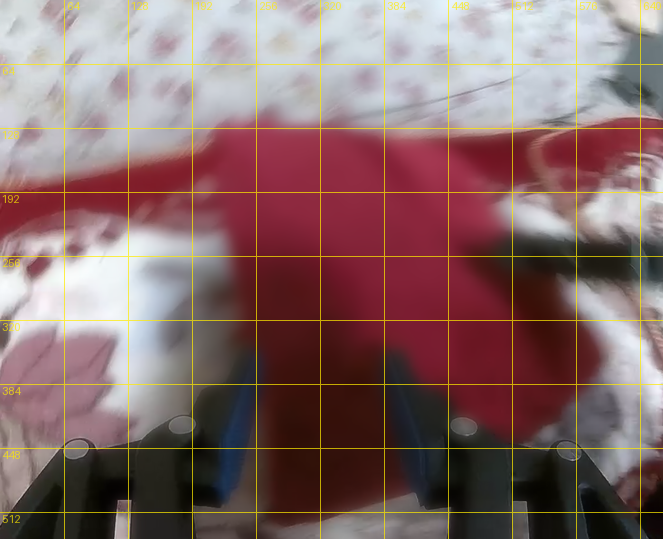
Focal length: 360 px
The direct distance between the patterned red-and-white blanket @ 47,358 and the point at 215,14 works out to 32.2 cm.
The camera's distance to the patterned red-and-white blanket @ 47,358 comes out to 15.9 cm.
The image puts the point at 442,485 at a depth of 6.4 cm.
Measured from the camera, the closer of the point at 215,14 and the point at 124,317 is the point at 124,317.
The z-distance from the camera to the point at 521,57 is 41.7 cm.
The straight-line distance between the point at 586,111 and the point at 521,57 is 17.1 cm.
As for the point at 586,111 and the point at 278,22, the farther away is the point at 586,111.
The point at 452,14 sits 37.0 cm from the camera.
